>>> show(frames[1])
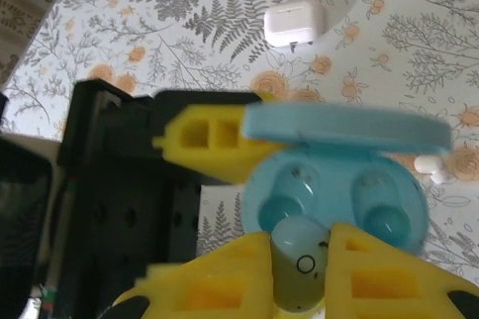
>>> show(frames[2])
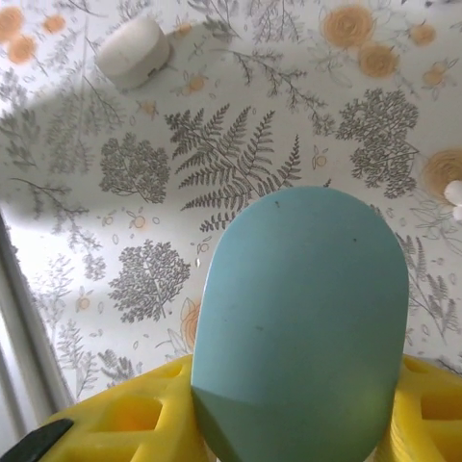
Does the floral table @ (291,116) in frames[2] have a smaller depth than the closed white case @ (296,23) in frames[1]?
yes
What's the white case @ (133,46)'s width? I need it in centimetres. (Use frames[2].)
5.7
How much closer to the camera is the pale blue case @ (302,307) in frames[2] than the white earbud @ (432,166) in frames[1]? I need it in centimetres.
23.1
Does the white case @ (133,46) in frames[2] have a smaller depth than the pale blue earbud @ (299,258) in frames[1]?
no
